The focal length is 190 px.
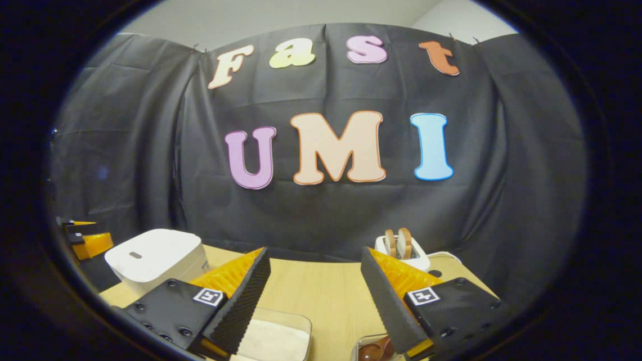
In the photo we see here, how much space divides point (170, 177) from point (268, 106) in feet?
1.983

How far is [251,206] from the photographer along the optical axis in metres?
0.778

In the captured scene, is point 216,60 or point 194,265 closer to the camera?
point 194,265

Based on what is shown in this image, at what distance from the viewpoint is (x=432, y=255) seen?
57.5 cm

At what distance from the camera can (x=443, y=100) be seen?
0.604m

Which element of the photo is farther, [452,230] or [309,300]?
[452,230]

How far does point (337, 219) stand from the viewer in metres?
0.724

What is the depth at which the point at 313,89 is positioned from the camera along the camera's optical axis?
0.693 metres

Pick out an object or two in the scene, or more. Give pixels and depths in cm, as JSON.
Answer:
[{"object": "table", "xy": [324, 297], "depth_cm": 42.4}]

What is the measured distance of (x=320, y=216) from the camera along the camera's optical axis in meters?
0.734

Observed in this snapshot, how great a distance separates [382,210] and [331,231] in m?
0.233

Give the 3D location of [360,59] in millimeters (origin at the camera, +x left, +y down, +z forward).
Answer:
(-198, -669, 681)

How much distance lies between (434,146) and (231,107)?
93.8cm

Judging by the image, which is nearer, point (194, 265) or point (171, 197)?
point (194, 265)

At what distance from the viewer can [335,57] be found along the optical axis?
26.99 inches

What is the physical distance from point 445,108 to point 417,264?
2.350 feet

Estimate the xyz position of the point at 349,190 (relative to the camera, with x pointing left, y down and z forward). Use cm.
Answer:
(-11.1, 4.7, 70.6)

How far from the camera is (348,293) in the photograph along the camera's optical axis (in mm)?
438
